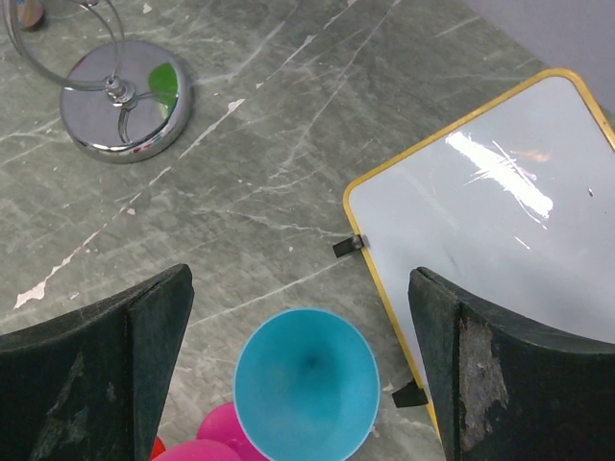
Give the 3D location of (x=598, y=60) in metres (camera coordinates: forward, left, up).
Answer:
(0.386, -0.293, 0.173)

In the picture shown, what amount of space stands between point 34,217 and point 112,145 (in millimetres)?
118

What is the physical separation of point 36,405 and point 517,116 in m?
0.320

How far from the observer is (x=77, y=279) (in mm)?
390

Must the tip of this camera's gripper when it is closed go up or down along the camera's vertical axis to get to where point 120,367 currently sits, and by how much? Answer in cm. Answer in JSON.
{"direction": "down", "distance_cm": 1.7}

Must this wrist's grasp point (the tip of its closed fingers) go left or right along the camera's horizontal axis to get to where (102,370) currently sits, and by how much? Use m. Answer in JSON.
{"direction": "left", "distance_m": 0.044}

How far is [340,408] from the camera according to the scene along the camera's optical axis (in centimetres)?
25.2

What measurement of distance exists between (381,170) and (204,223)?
19.2 cm

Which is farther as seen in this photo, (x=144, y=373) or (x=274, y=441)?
(x=274, y=441)

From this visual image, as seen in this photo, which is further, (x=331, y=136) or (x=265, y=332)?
(x=331, y=136)

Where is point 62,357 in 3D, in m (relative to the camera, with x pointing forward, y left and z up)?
(0.069, 0.046, -0.024)

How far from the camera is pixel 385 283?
1.147ft

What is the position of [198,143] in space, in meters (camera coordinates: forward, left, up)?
(0.420, 0.129, 0.094)

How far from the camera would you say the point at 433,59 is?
43.4 cm

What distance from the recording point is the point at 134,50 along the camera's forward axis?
16.81 inches

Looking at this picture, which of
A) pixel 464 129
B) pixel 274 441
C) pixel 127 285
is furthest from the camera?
pixel 127 285

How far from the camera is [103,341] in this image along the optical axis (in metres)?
0.083

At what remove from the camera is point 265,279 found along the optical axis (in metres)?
0.384

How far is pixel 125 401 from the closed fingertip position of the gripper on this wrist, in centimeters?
7.6

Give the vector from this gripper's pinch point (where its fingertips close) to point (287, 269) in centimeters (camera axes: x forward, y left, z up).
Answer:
(23.7, 2.4, -2.6)

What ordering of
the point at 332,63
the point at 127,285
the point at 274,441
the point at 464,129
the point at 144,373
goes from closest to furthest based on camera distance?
the point at 144,373 → the point at 274,441 → the point at 464,129 → the point at 127,285 → the point at 332,63

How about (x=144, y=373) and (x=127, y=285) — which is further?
(x=127, y=285)

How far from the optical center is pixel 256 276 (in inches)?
15.18

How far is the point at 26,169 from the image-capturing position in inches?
16.48

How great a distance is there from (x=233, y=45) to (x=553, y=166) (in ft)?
1.193

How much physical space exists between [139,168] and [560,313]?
420mm

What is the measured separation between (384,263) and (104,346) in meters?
0.289
